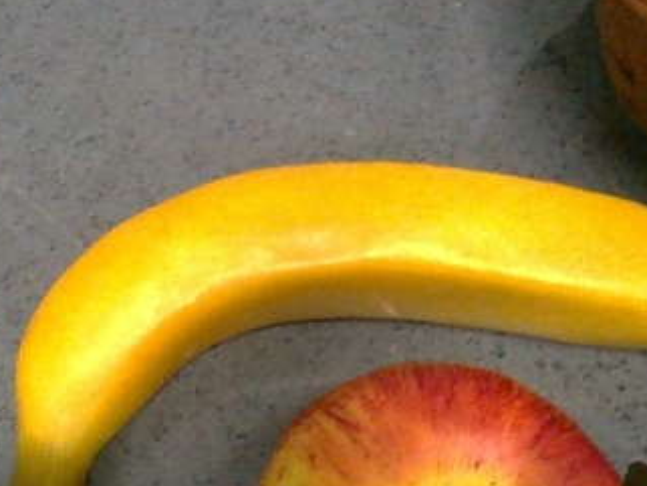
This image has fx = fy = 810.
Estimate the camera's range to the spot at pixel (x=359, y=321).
The spot at pixel (x=359, y=321) is at a depth of 22.4 centimeters.

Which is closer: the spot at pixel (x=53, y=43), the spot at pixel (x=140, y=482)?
Between the spot at pixel (x=53, y=43) and the spot at pixel (x=140, y=482), the lens is nearest to the spot at pixel (x=140, y=482).

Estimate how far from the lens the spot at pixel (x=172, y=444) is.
The camera sees the spot at pixel (x=172, y=444) at a depth of 20.0 centimeters.

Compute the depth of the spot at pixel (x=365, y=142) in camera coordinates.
Measured from the camera, the spot at pixel (x=365, y=142) is 26.5 centimeters away.

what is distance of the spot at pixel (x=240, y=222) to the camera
From the lens, the spot at pixel (x=240, y=222) is about 19.4 centimeters away.

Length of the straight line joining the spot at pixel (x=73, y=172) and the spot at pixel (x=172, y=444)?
The segment joining the spot at pixel (x=73, y=172) and the spot at pixel (x=172, y=444) has a length of 10.1 centimeters.

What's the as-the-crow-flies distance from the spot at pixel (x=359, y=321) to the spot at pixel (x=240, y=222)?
distance from the spot at pixel (x=359, y=321) to the spot at pixel (x=240, y=222) is roughly 5.0 centimeters

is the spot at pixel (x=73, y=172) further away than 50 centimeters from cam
No

